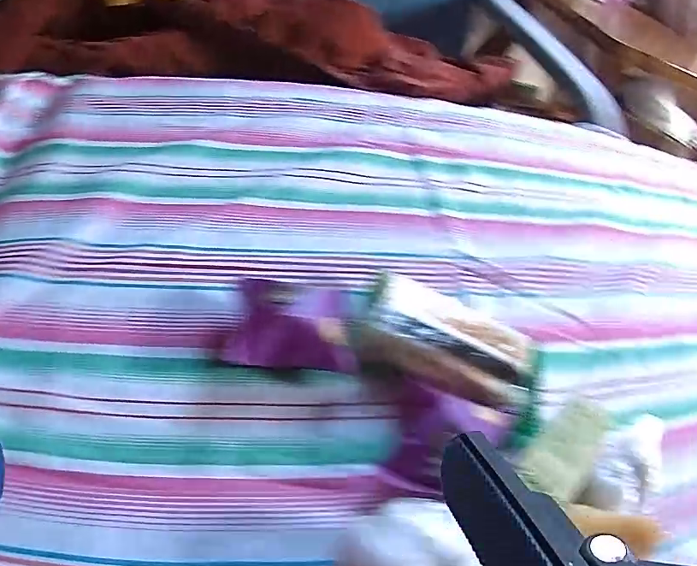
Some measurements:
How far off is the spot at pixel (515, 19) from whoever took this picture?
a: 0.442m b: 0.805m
b: 0.805m
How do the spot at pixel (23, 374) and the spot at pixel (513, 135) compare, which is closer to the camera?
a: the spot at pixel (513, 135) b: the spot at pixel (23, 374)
b: the spot at pixel (23, 374)
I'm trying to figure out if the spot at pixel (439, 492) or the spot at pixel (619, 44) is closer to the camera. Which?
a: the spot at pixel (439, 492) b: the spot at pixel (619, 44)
a: the spot at pixel (439, 492)
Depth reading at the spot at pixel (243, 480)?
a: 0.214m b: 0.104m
a: 0.214m
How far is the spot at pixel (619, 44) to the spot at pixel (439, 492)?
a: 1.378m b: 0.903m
b: 0.903m
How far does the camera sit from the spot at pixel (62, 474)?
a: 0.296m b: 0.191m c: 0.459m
b: 0.191m
